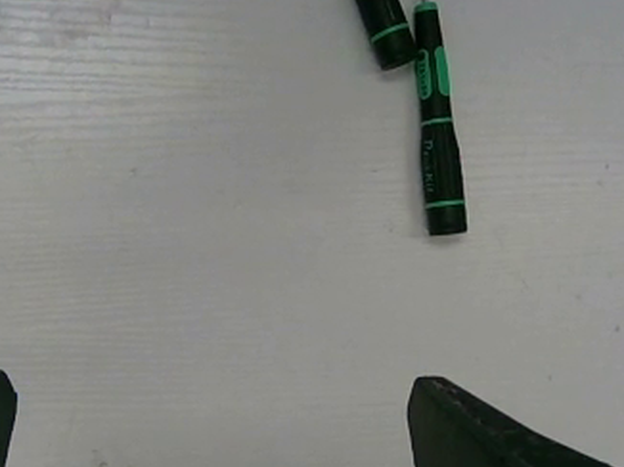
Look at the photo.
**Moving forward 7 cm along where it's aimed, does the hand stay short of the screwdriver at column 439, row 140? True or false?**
true

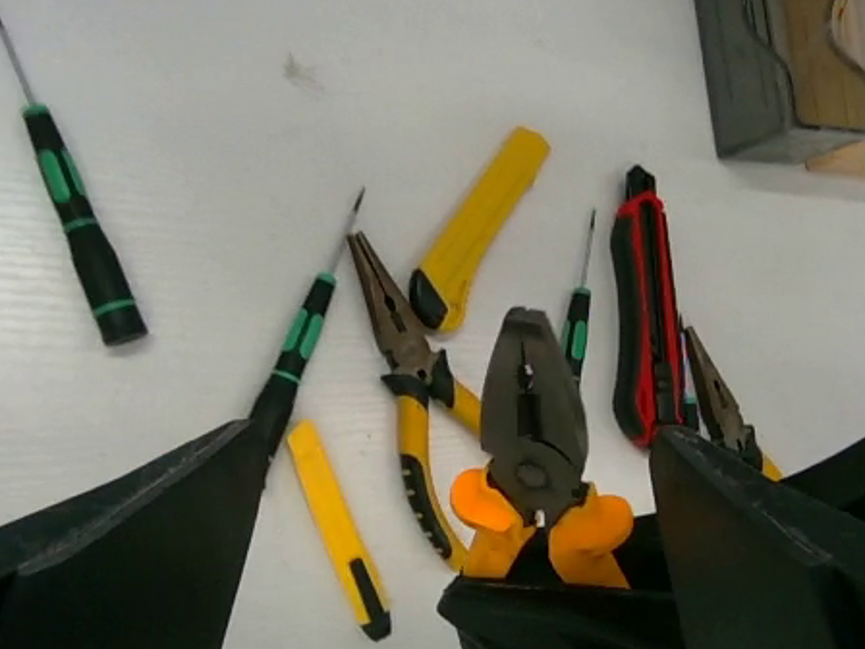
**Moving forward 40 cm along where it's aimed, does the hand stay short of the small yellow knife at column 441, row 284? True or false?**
false

